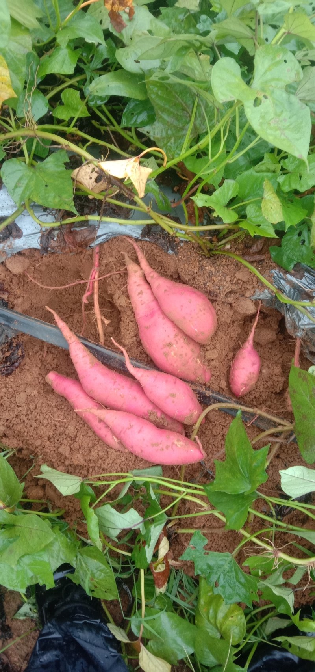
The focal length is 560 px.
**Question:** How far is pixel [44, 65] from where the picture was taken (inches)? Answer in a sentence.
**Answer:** The distance from the camera to pixel [44, 65] comes out to 23.1 inches.

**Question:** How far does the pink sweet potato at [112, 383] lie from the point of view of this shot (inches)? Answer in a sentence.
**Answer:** The estimated depth of the pink sweet potato at [112, 383] from the camera is 27.5 inches.

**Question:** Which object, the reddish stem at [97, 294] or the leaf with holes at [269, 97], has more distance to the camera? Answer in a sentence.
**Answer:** In this photo, of the reddish stem at [97, 294] and the leaf with holes at [269, 97], the more distant one is the reddish stem.

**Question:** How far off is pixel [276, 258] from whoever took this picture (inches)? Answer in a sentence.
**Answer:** In camera coordinates, pixel [276, 258] has a depth of 26.5 inches.

